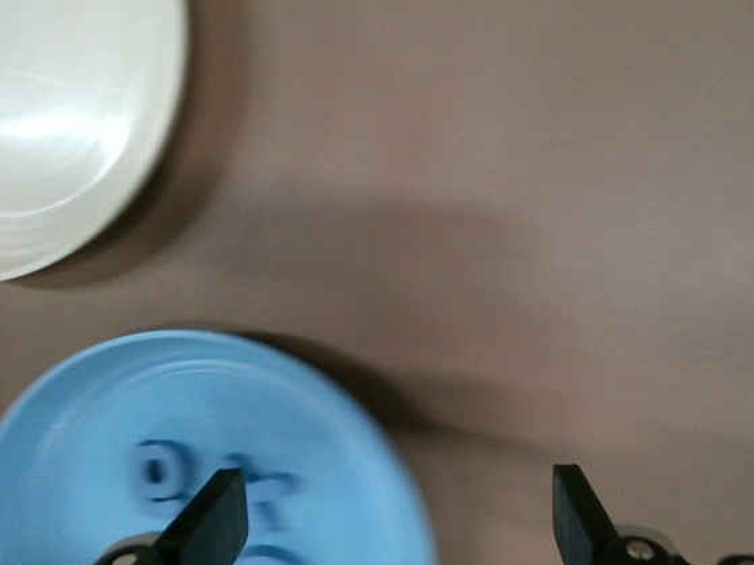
Give the lateral move that would center the gripper on the blue plate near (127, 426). In centimetres, please. Reply in plain English.
Answer: 12.2 cm left, more or less.
Along the tool's pointing axis, how far past the tip is the blue plate? In centimetres, please. Reply in plain English.
Answer: 6.1 cm in the pointing direction.
